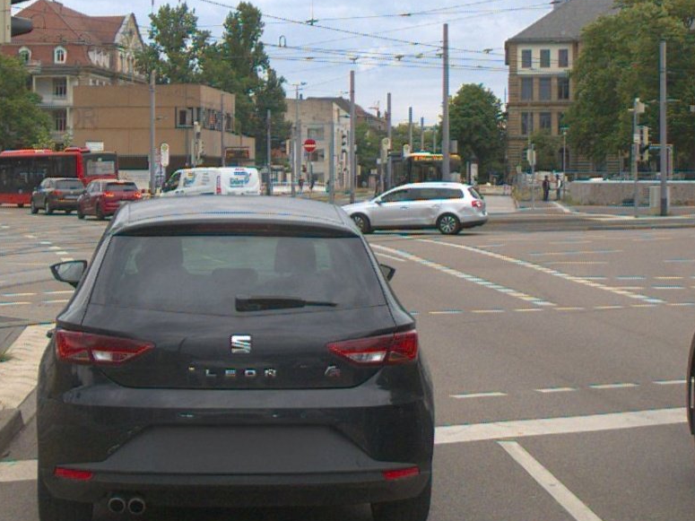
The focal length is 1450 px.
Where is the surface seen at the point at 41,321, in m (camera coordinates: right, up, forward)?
(-3.31, -0.63, 15.55)

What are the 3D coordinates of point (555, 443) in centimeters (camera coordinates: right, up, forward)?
(125, -105, 895)

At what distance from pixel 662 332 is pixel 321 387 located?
11.3 m

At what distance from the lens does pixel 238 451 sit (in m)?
5.66

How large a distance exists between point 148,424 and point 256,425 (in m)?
0.42

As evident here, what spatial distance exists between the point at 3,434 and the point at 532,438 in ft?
10.5

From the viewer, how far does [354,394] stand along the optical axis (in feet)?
19.0

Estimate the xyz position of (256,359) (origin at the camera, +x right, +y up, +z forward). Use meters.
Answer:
(-0.36, -0.37, 5.71)

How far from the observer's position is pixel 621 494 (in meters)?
7.53

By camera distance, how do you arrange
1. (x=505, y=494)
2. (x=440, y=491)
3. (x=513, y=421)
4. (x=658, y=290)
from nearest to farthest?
(x=440, y=491), (x=505, y=494), (x=513, y=421), (x=658, y=290)

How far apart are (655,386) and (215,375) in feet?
22.3

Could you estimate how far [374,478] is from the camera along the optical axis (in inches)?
225

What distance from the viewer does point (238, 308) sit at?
5.68 metres

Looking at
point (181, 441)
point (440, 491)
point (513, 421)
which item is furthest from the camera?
point (513, 421)

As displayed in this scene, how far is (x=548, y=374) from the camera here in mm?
12297

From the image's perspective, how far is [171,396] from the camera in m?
5.66

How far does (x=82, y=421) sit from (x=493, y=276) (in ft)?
64.0

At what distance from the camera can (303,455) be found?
224 inches

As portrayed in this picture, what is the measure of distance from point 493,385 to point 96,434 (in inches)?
251

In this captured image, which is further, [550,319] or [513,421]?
[550,319]

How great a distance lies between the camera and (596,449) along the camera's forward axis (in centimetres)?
873

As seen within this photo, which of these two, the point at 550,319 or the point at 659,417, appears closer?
the point at 659,417

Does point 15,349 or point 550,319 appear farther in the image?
point 550,319
